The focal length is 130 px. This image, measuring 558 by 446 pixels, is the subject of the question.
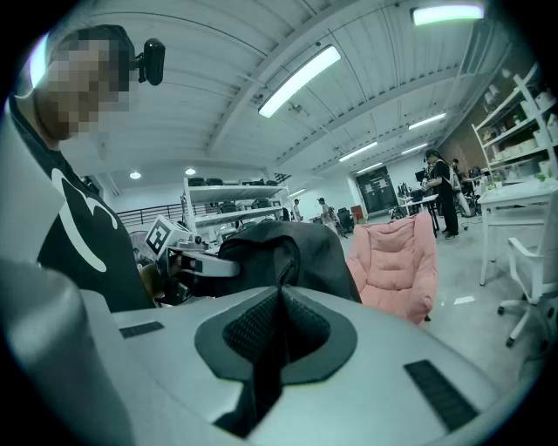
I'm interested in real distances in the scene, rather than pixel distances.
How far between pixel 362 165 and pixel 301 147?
12.246ft

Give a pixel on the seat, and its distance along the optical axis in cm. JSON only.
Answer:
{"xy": [397, 266], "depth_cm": 76.0}

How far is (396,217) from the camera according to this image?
3976 mm

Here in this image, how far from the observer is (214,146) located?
203.9cm

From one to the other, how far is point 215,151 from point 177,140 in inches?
28.62

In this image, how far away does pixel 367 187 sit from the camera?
5342 mm

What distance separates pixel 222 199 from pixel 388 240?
8.292 feet

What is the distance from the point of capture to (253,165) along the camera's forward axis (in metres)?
3.105

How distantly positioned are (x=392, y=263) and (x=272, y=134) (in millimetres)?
2966

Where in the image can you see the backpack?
[292, 253]

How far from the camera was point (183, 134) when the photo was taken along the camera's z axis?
1668 mm

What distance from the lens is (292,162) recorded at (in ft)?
12.788

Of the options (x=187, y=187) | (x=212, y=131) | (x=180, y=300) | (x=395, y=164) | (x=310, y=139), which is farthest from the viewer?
(x=395, y=164)

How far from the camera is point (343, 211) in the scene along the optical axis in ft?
15.934

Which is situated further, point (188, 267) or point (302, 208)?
point (302, 208)

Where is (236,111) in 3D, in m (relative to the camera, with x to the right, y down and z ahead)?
(-0.615, -1.534, 1.467)

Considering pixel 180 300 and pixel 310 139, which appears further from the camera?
pixel 310 139

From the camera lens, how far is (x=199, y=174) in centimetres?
245.3

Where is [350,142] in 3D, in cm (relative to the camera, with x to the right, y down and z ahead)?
(213.1, -244.9, 341.9)
